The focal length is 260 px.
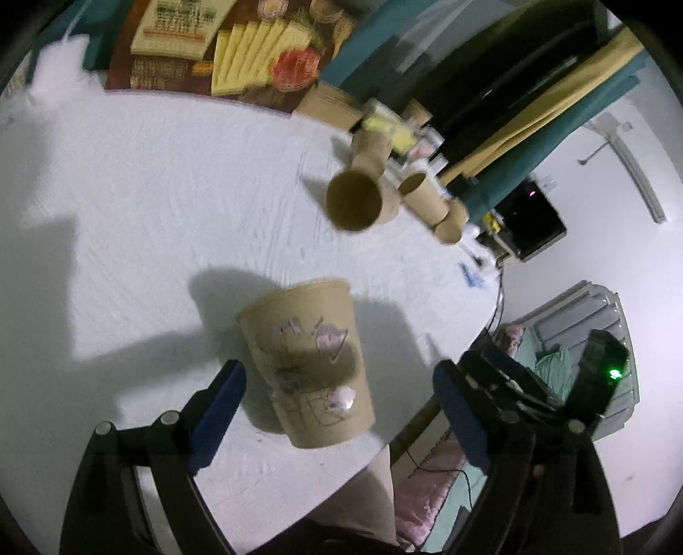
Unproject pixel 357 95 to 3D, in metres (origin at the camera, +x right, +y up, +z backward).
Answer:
(0.097, 1.026, -1.099)

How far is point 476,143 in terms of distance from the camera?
876mm

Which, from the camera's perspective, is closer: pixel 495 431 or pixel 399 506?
pixel 495 431

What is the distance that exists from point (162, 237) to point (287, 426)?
15.5 centimetres

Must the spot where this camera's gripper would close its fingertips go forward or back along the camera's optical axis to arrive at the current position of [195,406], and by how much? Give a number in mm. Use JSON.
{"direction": "back", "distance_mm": 54}

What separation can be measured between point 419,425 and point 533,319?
56.59 inches

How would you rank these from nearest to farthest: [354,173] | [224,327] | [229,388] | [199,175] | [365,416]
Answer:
1. [229,388]
2. [365,416]
3. [224,327]
4. [199,175]
5. [354,173]

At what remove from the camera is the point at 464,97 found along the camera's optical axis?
84.8 centimetres

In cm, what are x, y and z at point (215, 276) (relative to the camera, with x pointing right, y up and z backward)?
(-8.9, 1.0, -17.5)

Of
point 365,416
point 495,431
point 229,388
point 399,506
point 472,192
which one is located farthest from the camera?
point 472,192

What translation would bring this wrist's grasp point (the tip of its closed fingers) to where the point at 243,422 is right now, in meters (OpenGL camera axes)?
(-0.058, -0.046, -0.008)

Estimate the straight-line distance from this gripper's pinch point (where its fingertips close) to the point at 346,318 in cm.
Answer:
2.3

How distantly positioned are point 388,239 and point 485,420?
0.31m

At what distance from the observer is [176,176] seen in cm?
18.9

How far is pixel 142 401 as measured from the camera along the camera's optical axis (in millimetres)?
106

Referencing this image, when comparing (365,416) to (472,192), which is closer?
(365,416)

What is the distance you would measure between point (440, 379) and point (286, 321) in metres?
0.08

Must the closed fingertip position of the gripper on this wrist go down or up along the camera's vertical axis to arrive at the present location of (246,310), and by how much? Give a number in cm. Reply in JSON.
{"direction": "up", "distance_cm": 2.5}

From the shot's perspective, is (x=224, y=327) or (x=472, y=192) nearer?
(x=224, y=327)

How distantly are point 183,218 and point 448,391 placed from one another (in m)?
0.21

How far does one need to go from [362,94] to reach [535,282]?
72.05 inches

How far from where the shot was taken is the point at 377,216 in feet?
0.86

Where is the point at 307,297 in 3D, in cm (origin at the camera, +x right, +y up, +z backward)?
(-1.5, -0.3, -12.7)

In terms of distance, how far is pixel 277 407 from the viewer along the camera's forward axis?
0.13 m

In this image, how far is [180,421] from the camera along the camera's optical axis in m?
0.07

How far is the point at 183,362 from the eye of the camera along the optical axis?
13.4 cm

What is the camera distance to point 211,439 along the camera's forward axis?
0.07 meters
